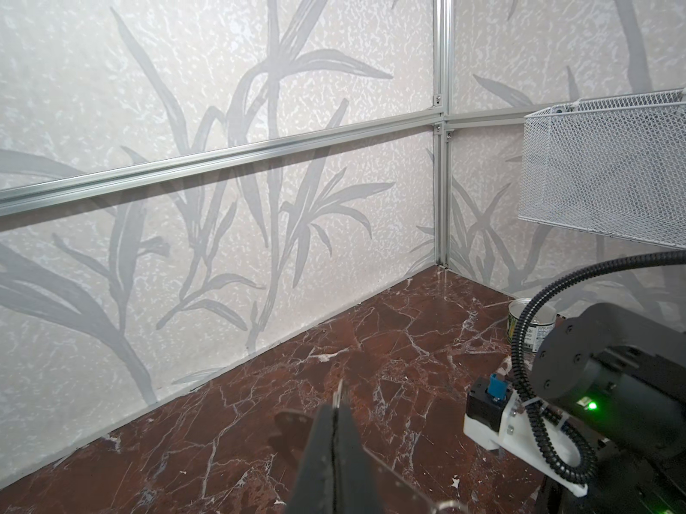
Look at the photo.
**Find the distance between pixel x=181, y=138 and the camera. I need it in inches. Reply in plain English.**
The estimated depth of pixel x=181, y=138 from the camera is 19.0 inches.

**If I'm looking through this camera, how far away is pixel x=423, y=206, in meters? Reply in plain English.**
Along the camera's viewing axis, pixel x=423, y=206 is 0.840 meters out.

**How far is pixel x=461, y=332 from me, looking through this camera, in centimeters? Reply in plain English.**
The distance between the lens and pixel x=461, y=332 is 60.1 centimeters.

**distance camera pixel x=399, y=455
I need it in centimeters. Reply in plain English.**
The camera is separated from pixel x=399, y=455 by 40.7 centimeters.

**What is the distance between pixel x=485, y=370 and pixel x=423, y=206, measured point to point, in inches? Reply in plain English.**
Measured in 3D, the distance from pixel x=485, y=370 to pixel x=423, y=206 is 18.1 inches.

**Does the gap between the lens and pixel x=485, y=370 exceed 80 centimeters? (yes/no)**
no

